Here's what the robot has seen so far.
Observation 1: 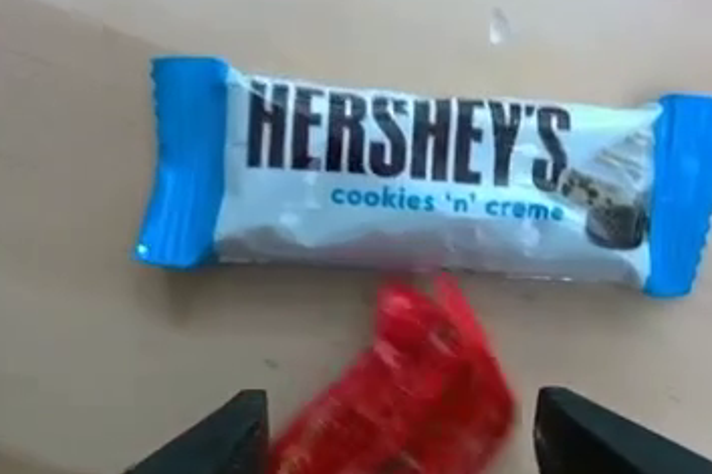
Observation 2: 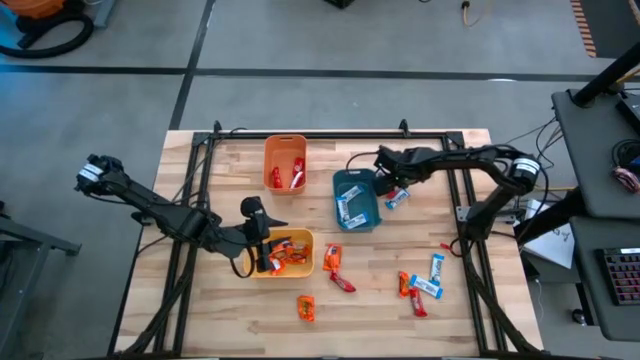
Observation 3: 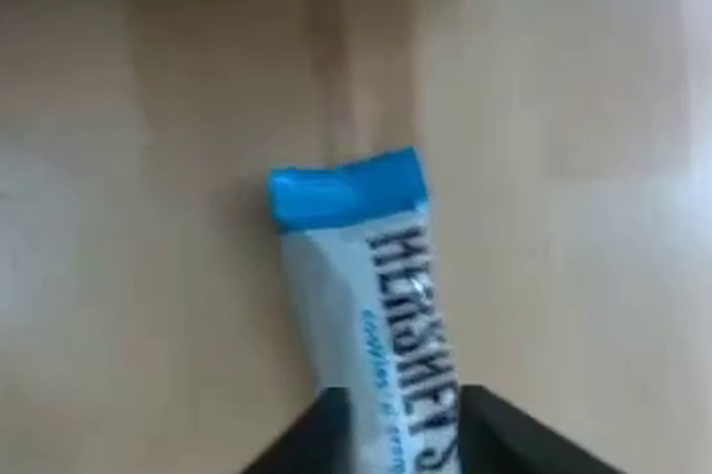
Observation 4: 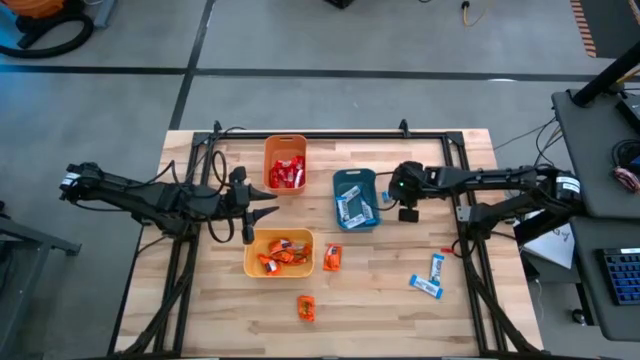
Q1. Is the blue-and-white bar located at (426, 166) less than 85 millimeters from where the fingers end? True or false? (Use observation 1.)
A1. True

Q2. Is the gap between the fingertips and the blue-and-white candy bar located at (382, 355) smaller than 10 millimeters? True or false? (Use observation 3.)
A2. False

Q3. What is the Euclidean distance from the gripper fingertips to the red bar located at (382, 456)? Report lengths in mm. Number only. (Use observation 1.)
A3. 9

